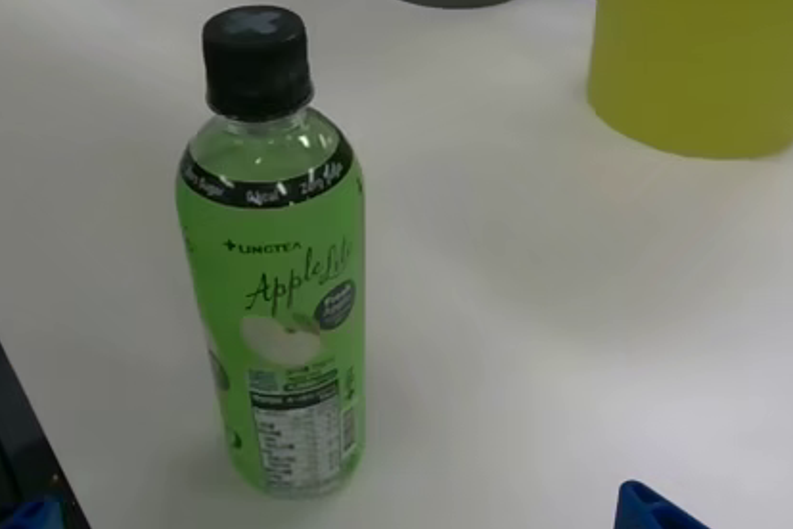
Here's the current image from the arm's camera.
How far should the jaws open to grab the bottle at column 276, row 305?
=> Looks like 6.0 centimeters.
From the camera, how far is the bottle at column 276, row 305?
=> 24.7 centimeters.
